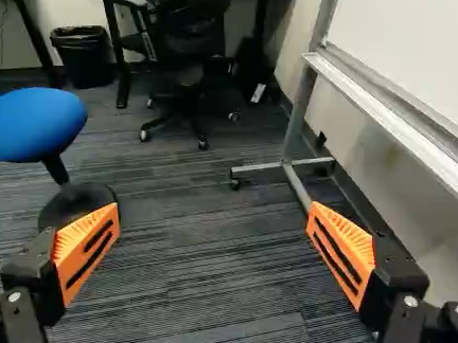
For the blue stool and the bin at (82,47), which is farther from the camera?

Probably the bin.

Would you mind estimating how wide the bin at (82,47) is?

It's about 343 mm across.

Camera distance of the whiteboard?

489 mm or so.

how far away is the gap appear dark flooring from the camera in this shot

The camera is 909 mm from the gap appear dark flooring.

